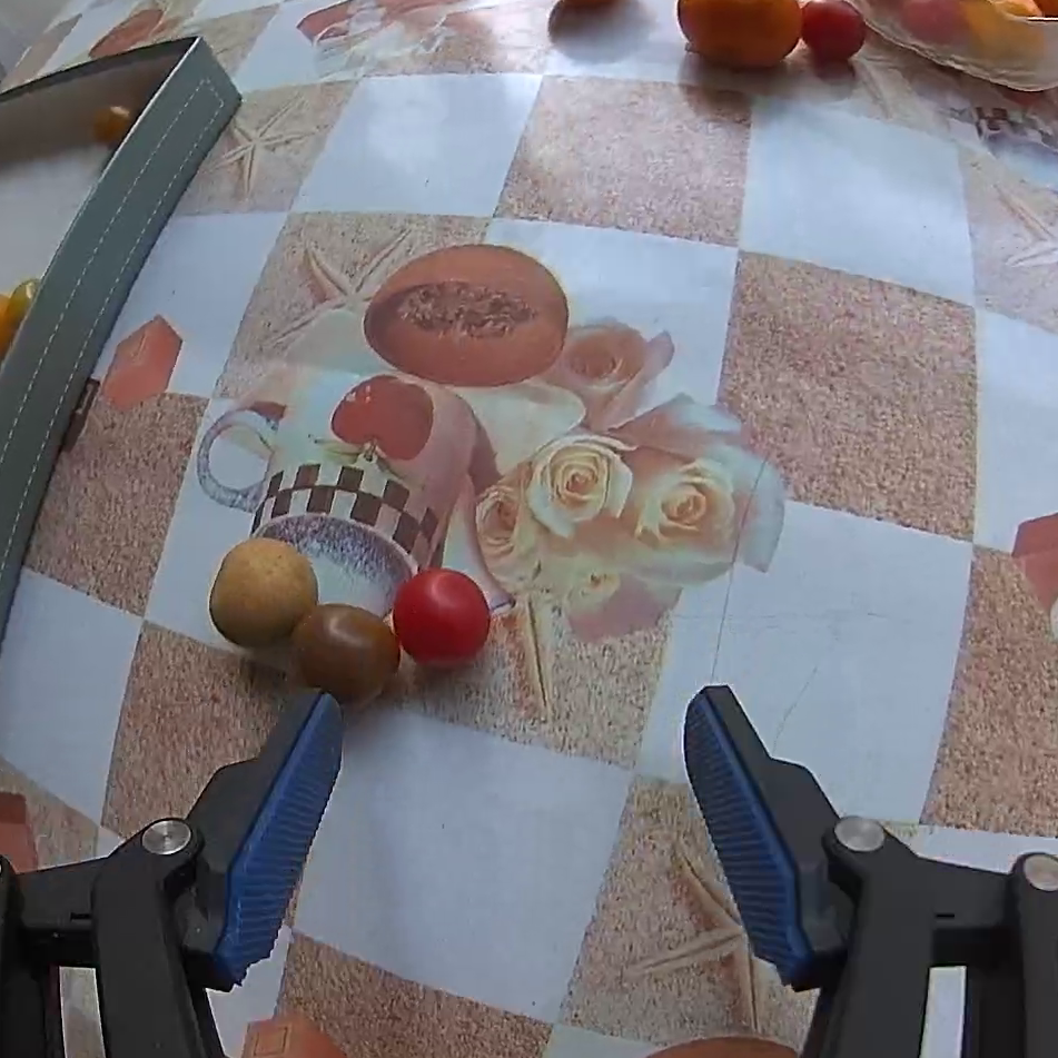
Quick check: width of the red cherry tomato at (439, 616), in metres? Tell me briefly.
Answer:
For the red cherry tomato at (439, 616), the width is 0.020 metres.
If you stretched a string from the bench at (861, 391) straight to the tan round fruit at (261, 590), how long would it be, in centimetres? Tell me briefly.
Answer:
The bench at (861, 391) and the tan round fruit at (261, 590) are 14.4 centimetres apart.
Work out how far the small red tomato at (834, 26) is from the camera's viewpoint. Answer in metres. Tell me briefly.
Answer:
The camera sees the small red tomato at (834, 26) at a depth of 0.152 metres.
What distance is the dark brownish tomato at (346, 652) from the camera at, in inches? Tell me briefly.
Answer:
The distance from the camera to the dark brownish tomato at (346, 652) is 5.3 inches.
